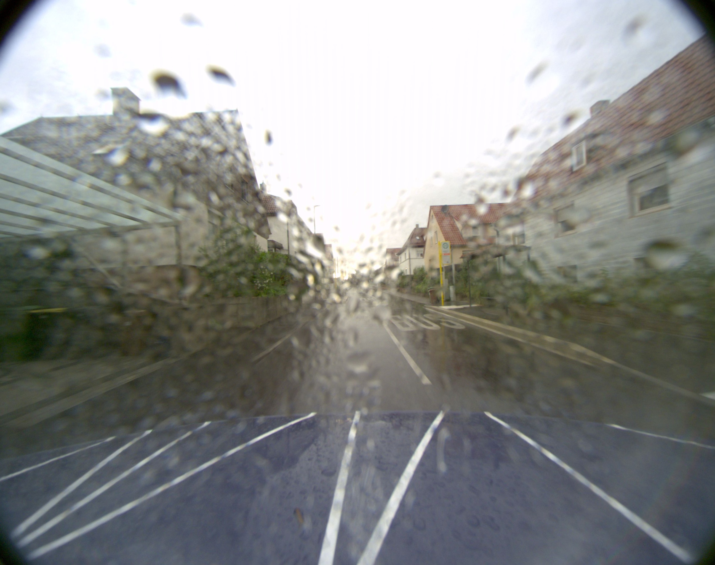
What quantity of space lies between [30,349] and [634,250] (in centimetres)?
1537

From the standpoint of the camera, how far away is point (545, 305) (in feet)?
28.3

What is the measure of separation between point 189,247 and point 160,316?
13.1ft

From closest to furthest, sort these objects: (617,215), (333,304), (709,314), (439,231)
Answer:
(709,314) < (617,215) < (333,304) < (439,231)

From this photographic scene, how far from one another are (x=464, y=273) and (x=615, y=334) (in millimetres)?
11147

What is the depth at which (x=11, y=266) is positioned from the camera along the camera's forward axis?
649 centimetres

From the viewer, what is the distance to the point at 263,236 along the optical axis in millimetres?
15804

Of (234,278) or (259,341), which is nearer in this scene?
(259,341)

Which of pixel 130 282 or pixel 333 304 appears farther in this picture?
pixel 333 304

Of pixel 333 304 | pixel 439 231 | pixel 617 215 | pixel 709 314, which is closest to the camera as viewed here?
pixel 709 314

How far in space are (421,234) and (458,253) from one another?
22352mm

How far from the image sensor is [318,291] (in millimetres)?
21977

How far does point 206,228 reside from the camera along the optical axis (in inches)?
387

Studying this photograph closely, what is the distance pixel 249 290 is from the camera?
9925 millimetres

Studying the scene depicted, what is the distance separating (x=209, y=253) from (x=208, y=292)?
1.82 meters

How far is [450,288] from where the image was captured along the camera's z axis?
56.5 feet

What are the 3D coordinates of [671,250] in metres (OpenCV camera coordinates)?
(8.50, -0.95, 6.83)

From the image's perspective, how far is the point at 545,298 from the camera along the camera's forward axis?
902 cm

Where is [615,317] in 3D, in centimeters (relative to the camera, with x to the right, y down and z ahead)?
(661, 83, 648)

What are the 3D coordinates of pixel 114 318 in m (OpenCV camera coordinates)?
(-5.24, 0.71, 5.39)

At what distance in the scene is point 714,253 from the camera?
6.01 metres

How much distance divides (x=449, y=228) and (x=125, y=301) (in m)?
24.5

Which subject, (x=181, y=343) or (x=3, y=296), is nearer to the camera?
(x=181, y=343)
